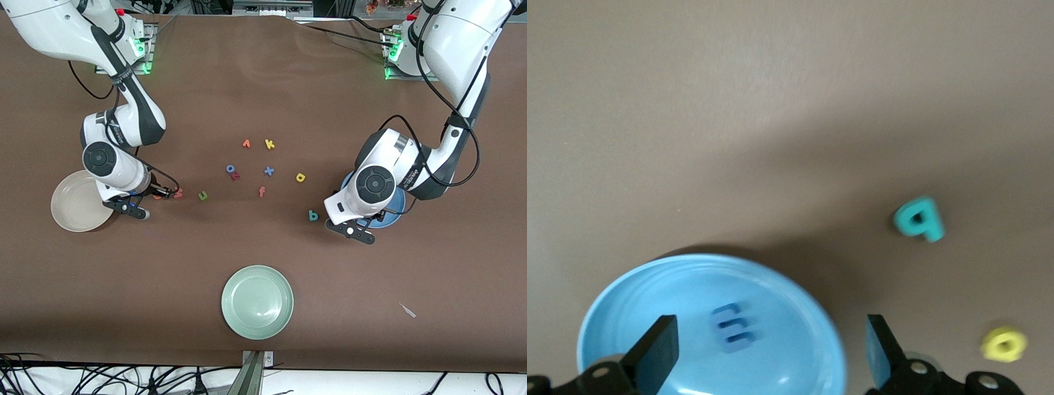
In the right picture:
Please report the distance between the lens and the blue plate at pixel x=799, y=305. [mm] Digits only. 227
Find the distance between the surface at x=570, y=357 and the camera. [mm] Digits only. 262
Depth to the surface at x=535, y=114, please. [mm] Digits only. 210
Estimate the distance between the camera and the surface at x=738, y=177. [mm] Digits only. 218
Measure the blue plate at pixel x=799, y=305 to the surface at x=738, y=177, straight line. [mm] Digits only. 100
